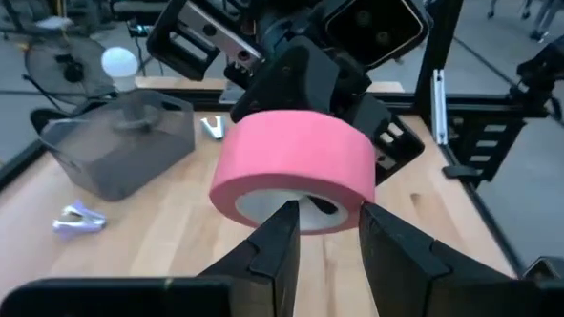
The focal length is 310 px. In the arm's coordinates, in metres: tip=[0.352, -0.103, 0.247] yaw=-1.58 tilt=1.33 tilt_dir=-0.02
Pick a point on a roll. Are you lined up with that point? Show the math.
Roll: pixel (297, 157)
Going straight down, the gripper lands at: (326, 211)
Offset right in the picture ≈ -0.012 m
Offset up in the picture ≈ -0.004 m
Picture right, in the arm's axes = (cos(yaw), sin(yaw)) = (cos(-1.58), sin(-1.58)) = (-0.009, -1.000)
Picture up, in the arm's axes = (-sin(yaw), cos(yaw)) = (1.000, -0.009)
Move = offset right · picture right + offset up · picture up = -0.012 · (-0.009, -1.000) + (-0.004) · (1.000, -0.009) = (-0.004, 0.012) m
New position = tip + move = (0.352, -0.103) + (-0.004, 0.012) = (0.348, -0.091) m
Distance to move = √((-0.004)² + 0.012²) = 0.013 m
Lined up (within 0.02 m)? 0.013 < 0.02, so yes
